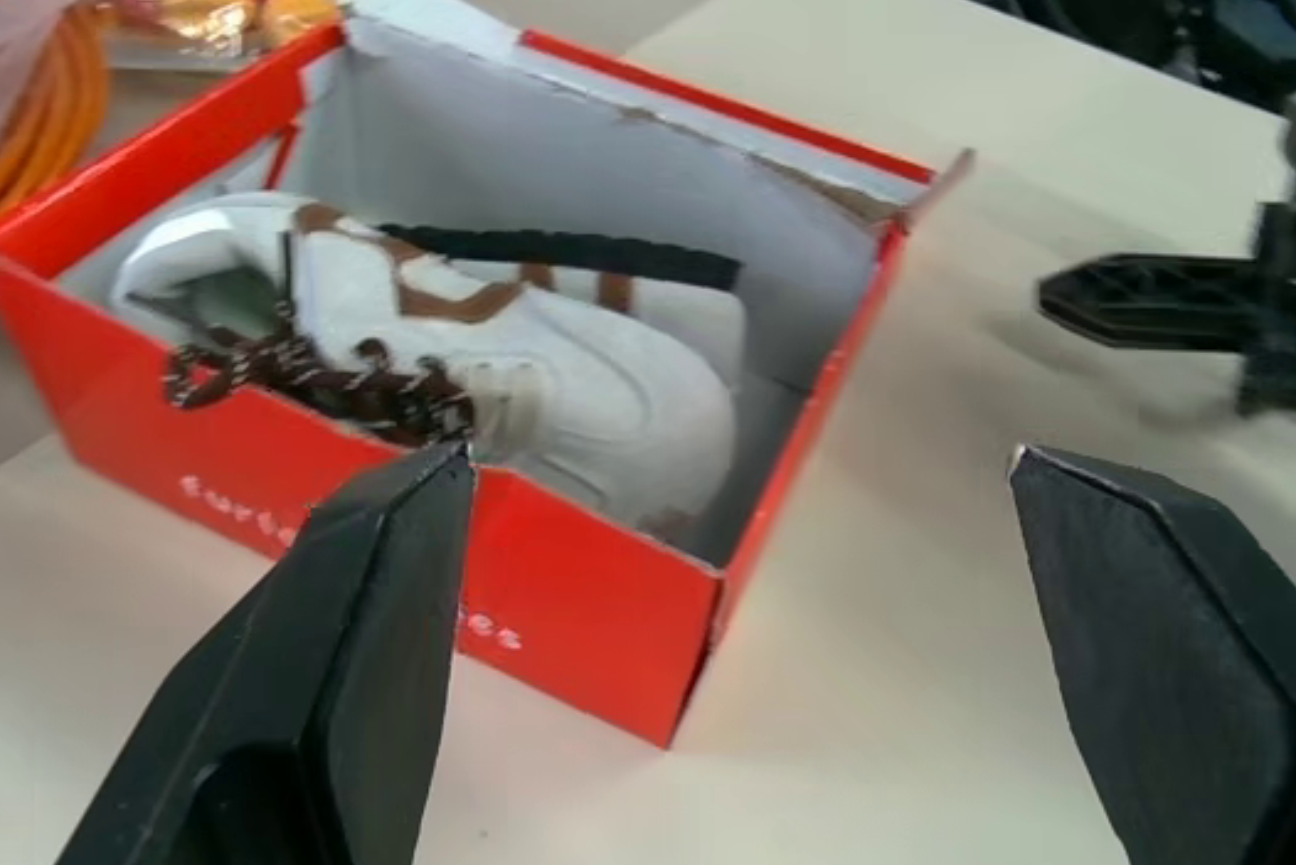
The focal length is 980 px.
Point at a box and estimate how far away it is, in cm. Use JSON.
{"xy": [437, 114], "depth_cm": 30.1}
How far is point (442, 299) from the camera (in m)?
0.23
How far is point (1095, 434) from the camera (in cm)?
31.3
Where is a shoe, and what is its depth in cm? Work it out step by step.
Position in the image: (592, 402)
Opposite edges: (156, 229), (729, 462)
Size in pixels = √((729 - 156)² + (462 - 229)²) = 619 px
Physical size ≈ 14.5 cm
Distance = focal length · physical size / size in pixels = 980 · 14.5 / 619 = 23.0 cm
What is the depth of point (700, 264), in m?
0.28
